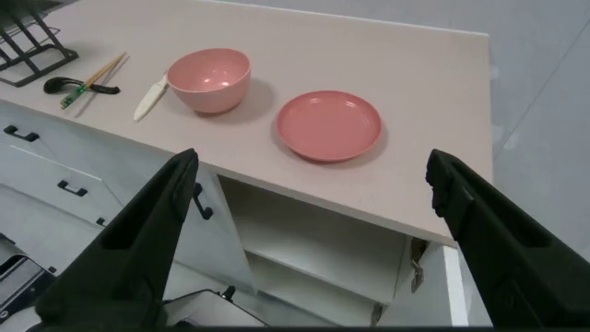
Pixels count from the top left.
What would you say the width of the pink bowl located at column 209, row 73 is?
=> I'd put it at 141 mm.
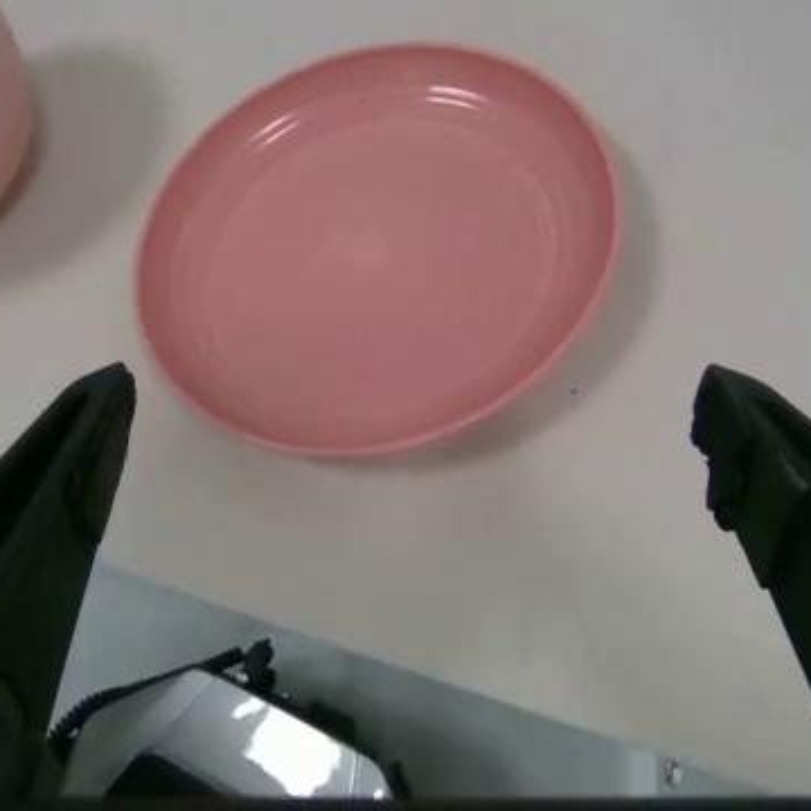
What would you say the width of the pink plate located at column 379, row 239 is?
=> I'd put it at 163 mm.
